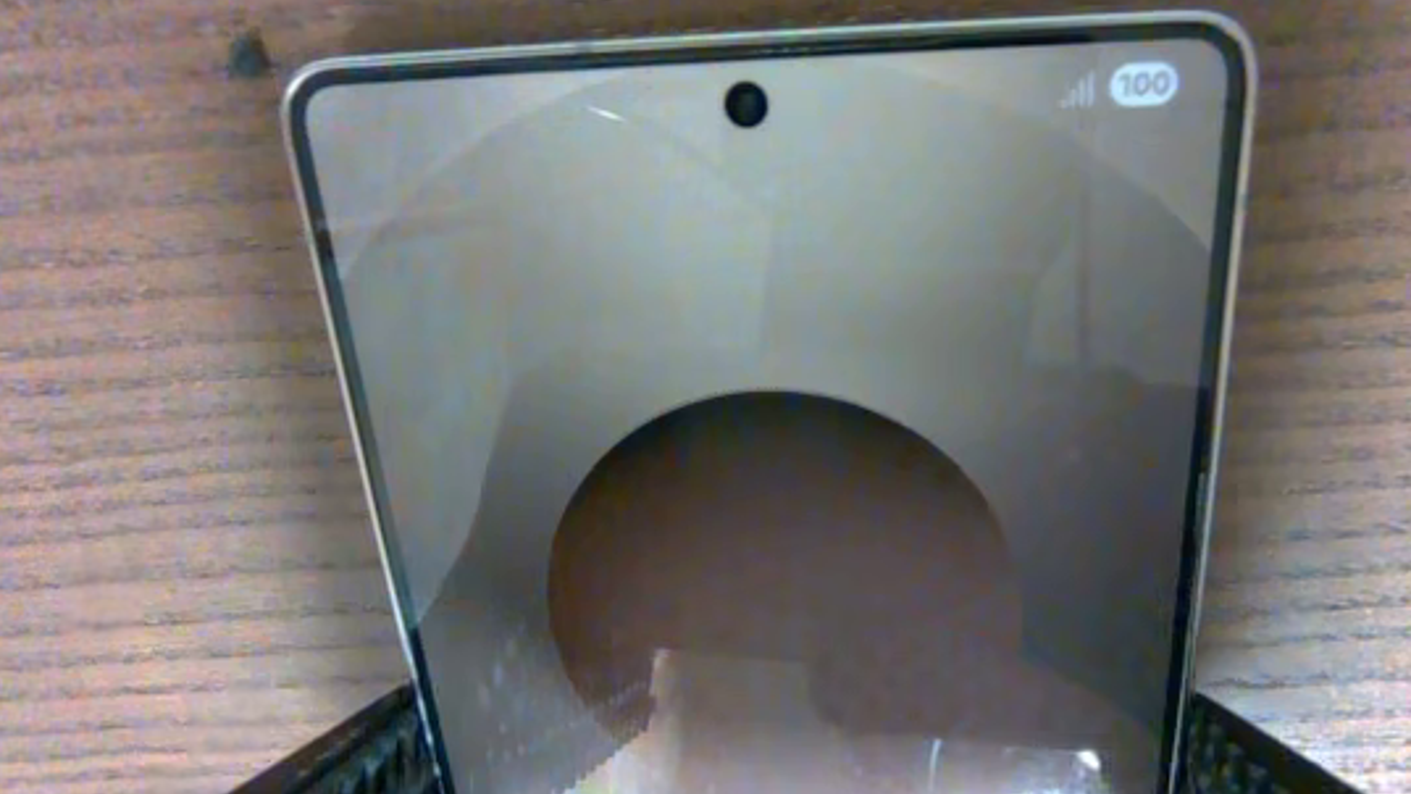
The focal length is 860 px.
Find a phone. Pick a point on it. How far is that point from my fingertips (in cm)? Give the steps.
Where the fingertips would meet: pixel (814, 740), depth ≈ 9.5 cm
Phone: pixel (794, 464), depth ≈ 7.8 cm
Forward = object depth - fingertip depth = 7.8 - 9.5 = -1.7 cm
Right of the fingertips ≈ -0.2 cm
Down from the fingertips ≈ -3.1 cm
Total distance = √(forward² + right² + down²) = √((-1.7)² + (-0.2)² + (-3.1)²) = 3.5 cm
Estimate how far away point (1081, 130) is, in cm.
6.8
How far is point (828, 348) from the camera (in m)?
0.074
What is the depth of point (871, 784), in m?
0.090
